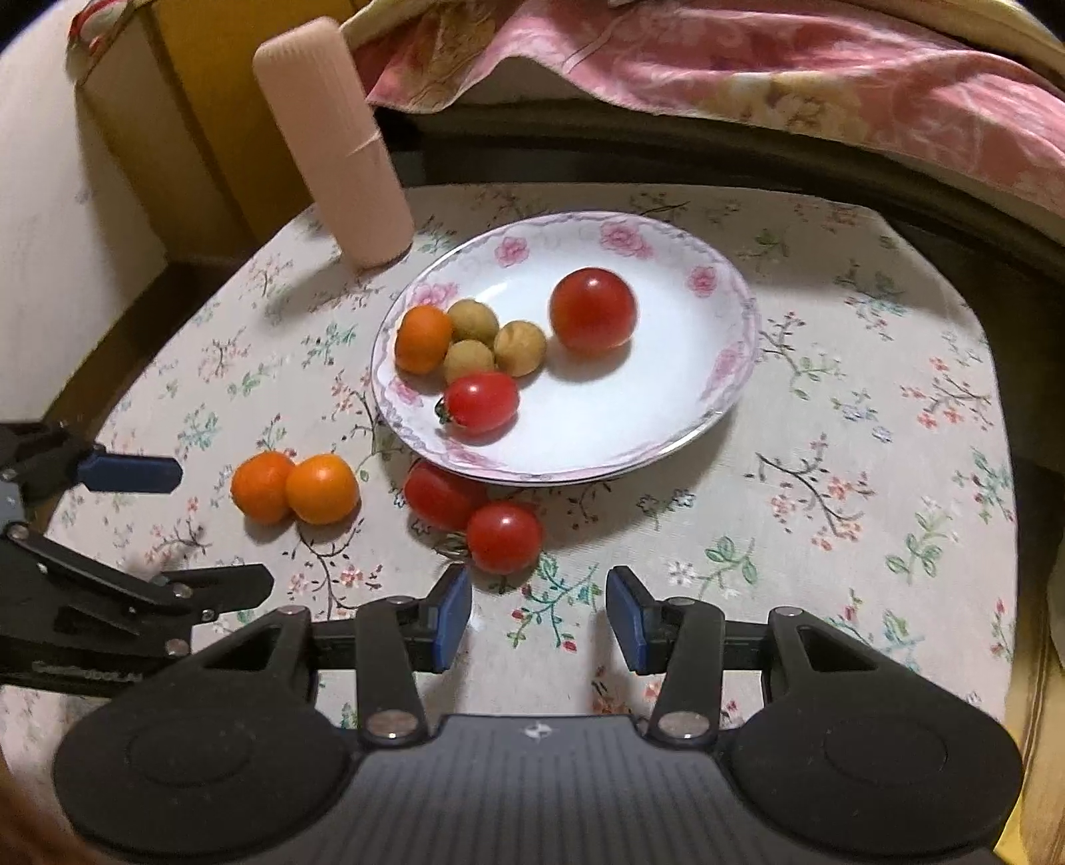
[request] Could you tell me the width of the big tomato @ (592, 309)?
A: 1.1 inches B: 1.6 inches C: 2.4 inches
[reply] B
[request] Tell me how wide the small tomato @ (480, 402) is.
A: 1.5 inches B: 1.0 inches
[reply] B
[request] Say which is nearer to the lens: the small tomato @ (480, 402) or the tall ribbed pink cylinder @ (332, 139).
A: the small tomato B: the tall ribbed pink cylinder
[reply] A
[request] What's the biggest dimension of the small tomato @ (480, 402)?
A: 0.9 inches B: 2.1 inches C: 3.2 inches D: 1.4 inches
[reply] D
